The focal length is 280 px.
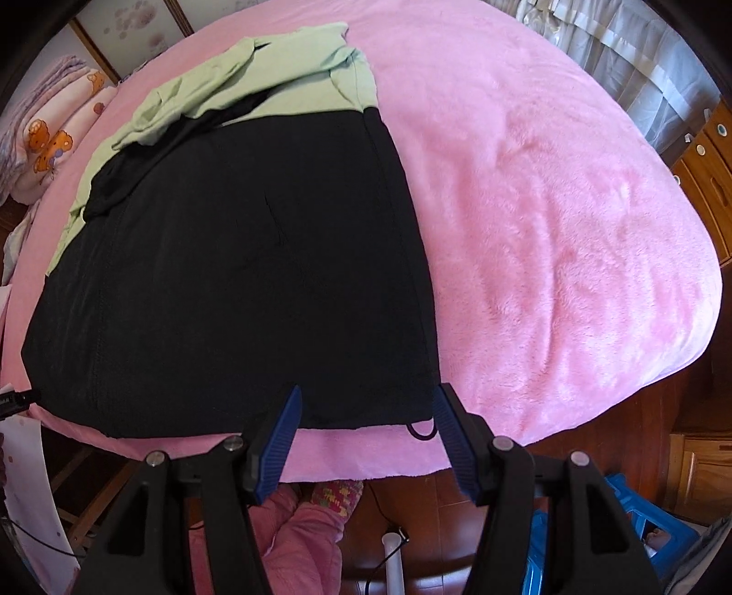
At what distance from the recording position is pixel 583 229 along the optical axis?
0.134 m

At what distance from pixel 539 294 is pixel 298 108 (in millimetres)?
234

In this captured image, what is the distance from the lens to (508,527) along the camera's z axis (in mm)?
43

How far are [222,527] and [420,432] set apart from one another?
0.407 ft

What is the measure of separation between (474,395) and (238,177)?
0.210 metres

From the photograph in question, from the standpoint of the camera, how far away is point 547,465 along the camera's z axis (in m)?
0.064

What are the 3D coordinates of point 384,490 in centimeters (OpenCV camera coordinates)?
(4.0, 40.5, 55.6)

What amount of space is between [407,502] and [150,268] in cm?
66.0

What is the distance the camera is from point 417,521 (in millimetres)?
527

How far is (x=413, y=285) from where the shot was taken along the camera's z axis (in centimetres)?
14.0

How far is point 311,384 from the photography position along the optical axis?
0.138 m

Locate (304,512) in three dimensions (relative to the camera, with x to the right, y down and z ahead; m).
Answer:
(-0.130, 0.405, 0.461)

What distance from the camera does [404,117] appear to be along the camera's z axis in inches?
6.94

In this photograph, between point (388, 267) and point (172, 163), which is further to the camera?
point (172, 163)

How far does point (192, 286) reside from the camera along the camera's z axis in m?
0.153

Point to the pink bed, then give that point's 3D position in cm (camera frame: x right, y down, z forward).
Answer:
(549, 206), at (11.7, -6.9, 14.2)

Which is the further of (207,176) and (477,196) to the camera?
(207,176)
